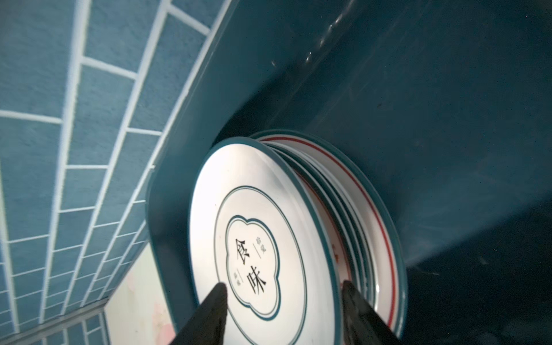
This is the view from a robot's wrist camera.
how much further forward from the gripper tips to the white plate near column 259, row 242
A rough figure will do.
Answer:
~5 centimeters
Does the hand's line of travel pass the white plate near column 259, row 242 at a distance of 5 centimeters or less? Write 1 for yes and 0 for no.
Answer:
1
